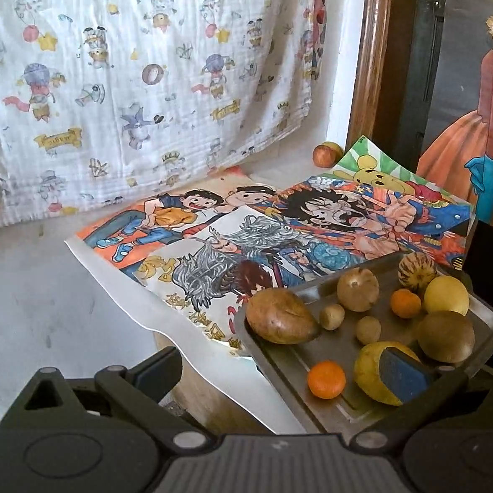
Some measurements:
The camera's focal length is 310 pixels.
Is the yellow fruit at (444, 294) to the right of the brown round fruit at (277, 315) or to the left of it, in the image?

Right.

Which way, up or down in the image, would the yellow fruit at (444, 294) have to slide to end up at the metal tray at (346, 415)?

Down.

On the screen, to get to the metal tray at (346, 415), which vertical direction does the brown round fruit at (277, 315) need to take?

Down.

